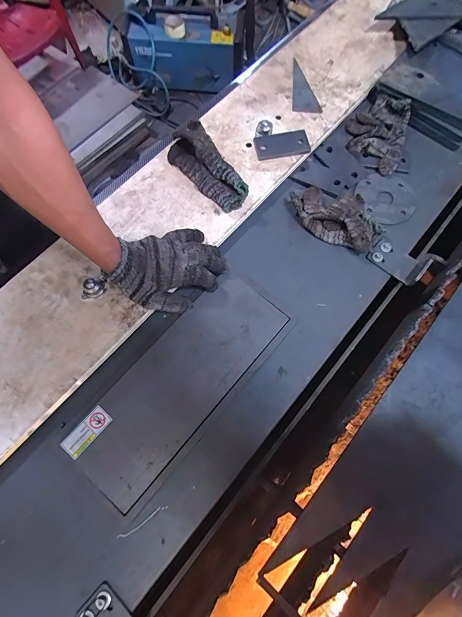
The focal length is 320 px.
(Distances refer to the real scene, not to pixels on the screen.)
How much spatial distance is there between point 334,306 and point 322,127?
36.2cm

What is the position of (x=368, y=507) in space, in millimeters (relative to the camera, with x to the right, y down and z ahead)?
(179, 259, 419)

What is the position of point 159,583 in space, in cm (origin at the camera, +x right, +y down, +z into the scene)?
(-9.3, 35.5, 41.5)

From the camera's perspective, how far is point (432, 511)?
40.0 centimetres

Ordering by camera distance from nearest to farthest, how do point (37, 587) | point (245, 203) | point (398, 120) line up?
point (37, 587), point (245, 203), point (398, 120)

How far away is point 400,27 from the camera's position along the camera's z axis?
68.8 centimetres

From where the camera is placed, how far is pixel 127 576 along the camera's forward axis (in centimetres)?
40.8

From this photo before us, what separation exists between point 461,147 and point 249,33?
5.862 ft

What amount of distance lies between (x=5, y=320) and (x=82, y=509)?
0.981 ft

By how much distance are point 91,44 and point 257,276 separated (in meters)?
2.371

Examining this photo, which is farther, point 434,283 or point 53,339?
point 434,283

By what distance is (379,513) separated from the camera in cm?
41.3

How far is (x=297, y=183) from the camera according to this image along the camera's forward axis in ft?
1.970

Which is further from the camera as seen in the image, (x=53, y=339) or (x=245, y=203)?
(x=245, y=203)

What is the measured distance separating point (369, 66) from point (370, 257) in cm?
44.8

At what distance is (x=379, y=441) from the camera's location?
0.435m

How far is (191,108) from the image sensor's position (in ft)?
6.007

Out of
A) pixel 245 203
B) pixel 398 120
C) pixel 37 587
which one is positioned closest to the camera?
pixel 37 587

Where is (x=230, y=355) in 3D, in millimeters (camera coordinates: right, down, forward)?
(0, 72, 497)

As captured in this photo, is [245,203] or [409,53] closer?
[245,203]

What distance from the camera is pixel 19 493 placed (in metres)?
0.437

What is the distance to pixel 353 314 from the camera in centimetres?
51.9

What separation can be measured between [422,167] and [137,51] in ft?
5.799
